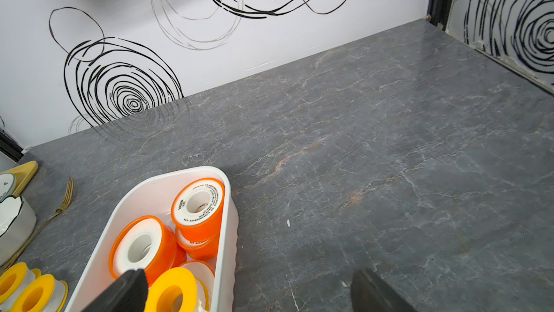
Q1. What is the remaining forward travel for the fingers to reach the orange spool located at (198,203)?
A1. about 16.8 centimetres

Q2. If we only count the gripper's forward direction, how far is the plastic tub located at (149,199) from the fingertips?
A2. about 20.0 centimetres

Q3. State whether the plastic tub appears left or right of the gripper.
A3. left

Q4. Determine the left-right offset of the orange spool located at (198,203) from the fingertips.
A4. left 6.4 centimetres

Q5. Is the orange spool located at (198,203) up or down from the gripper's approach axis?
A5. down

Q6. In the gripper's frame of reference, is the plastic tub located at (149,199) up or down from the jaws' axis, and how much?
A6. down 12.0 centimetres

